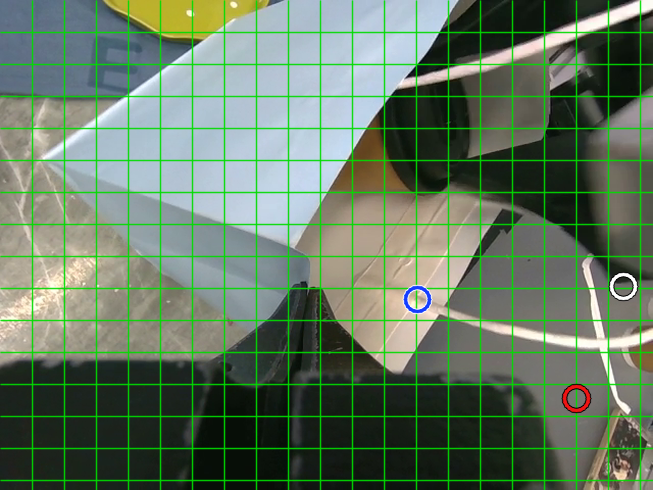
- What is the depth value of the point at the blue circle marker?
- ~22.3 centimeters
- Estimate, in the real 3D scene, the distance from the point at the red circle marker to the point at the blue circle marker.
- ~47.0 centimeters
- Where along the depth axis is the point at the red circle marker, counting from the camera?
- ~54.3 centimeters
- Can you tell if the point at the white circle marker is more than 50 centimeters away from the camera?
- yes
